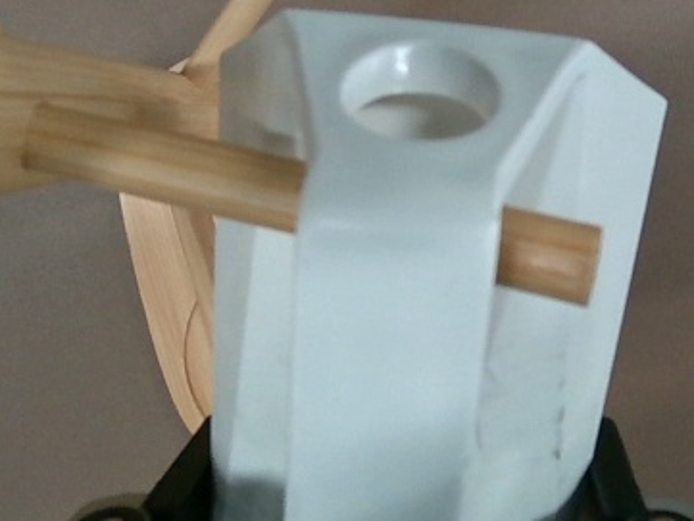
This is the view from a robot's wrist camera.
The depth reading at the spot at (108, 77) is 131 millimeters.
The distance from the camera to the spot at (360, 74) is 105 millimeters.
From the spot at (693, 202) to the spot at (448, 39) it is 304 millimeters.
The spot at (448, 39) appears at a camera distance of 108 millimeters.
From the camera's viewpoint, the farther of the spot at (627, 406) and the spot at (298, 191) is the spot at (627, 406).
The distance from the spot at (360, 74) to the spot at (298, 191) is 23 millimeters.
